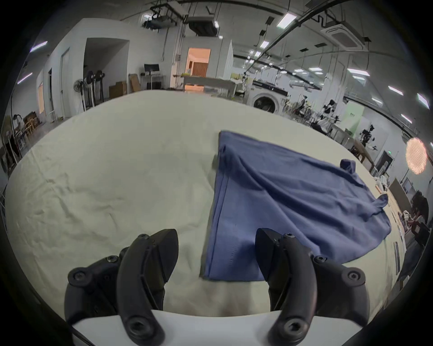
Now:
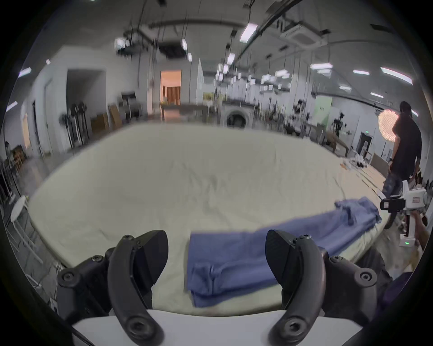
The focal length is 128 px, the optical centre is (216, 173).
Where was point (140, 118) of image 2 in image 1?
[161, 90]
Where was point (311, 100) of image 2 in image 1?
[342, 104]
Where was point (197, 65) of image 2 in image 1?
[228, 46]
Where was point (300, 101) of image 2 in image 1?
[331, 102]
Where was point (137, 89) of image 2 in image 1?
[161, 61]
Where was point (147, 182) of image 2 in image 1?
[110, 176]
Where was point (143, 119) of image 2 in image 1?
[164, 92]
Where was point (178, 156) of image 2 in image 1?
[184, 131]
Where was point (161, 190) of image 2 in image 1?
[126, 201]
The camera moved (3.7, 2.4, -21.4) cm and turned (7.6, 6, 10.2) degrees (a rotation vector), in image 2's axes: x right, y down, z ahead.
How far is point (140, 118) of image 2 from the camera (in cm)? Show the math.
In image 1: (161, 90)
Lens distortion: too large to triangulate
Depth ~ 496.0 cm
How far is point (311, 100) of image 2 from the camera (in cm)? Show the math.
In image 1: (342, 104)
Lens distortion: too large to triangulate
Depth ~ 525.3 cm
